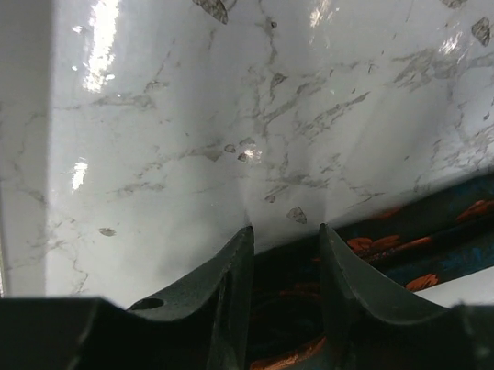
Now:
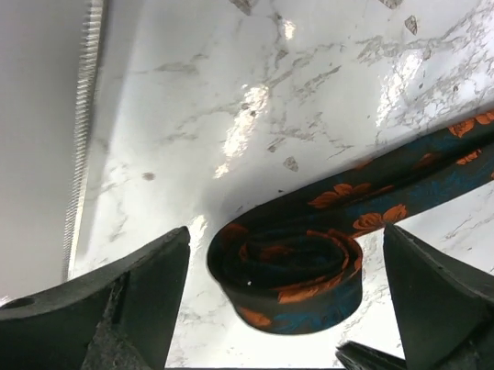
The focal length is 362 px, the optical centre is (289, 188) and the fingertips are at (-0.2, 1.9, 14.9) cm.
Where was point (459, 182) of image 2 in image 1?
out of view
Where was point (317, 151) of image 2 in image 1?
[333, 200]
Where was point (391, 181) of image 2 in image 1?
[427, 232]
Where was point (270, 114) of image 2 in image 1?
[266, 157]
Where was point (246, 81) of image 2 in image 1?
[228, 116]
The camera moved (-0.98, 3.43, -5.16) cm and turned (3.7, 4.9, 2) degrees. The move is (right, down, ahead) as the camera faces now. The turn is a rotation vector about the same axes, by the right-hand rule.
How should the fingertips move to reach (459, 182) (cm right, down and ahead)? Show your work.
In image 1: out of view, so can't triangulate
Depth ≈ 21.8 cm
Right of the camera = (x - centre x) · depth / focal length = (459 - 289) · 21.8 / 362 = 10.2 cm
Down from the camera = (y - centre y) · depth / focal length = (182 - 188) · 21.8 / 362 = -0.4 cm
From the fingertips = (right, down, depth) - fingertips = (10.2, -0.4, 21.8) - (-0.2, 1.9, 14.9) = (10.4, -2.3, 6.9) cm
Between the fingers? no
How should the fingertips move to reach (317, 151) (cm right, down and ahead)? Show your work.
In image 1: (333, 200)
Lens distortion: small
Without the rotation = (333, 200) rotated by (-3.7, -4.9, -2) degrees = (303, 222)
Shift in y = 222 - 151 = 71 px
Pixels from centre = 222 - 188 = 34 px
Depth = (focal length · move down - pixels from centre · move ahead) / shift = (362 · 3.43 - 34 · (-5.16)) / 71 = (1241.66 - (-175.44)) / 71 = 1417.1 / 71 = 20.0 cm
Right of the camera = (x - centre x) · depth / focal length = (317 - 289) · 20.0 / 362 = 1.5 cm
Down from the camera = (y - centre y) · depth / focal length = (151 - 188) · 20.0 / 362 = -2.0 cm
From the fingertips = (right, down, depth) - fingertips = (1.5, -2.0, 20.0) - (-0.2, 1.9, 14.9) = (1.7, -3.9, 5.1) cm
Between the fingers? no
